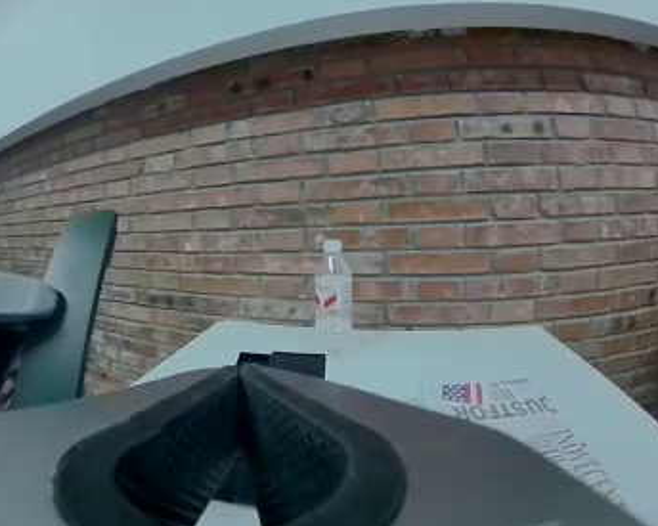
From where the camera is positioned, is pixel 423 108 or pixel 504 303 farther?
pixel 504 303

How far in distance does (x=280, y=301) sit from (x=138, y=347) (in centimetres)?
54.6

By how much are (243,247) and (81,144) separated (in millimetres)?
755

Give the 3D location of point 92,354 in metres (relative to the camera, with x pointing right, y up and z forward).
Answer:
(-0.882, -0.397, 0.866)

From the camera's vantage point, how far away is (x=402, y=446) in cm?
6.9

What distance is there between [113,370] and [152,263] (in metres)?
0.497

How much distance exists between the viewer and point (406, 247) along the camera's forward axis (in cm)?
68.4

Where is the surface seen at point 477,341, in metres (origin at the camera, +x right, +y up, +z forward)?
(0.328, -0.172, 0.641)

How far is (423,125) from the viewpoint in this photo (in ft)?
2.079

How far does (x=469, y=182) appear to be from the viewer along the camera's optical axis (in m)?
0.646

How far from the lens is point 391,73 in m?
0.617

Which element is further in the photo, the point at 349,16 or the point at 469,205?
the point at 469,205

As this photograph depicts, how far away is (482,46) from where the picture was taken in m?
0.585

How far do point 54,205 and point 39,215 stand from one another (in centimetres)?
13.6

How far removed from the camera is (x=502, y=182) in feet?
2.097

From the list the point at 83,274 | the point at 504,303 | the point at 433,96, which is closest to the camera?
the point at 83,274

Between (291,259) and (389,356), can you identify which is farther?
(291,259)

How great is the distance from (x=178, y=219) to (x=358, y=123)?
1.786 ft

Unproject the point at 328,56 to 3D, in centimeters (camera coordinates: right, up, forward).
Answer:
(2.5, 50.1, 62.0)

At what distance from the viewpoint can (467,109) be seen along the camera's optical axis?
2.028 feet

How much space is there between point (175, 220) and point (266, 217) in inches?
11.11

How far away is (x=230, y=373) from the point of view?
0.336 feet

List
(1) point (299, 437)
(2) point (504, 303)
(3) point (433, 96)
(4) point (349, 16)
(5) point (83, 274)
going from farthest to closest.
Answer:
(2) point (504, 303), (3) point (433, 96), (4) point (349, 16), (5) point (83, 274), (1) point (299, 437)
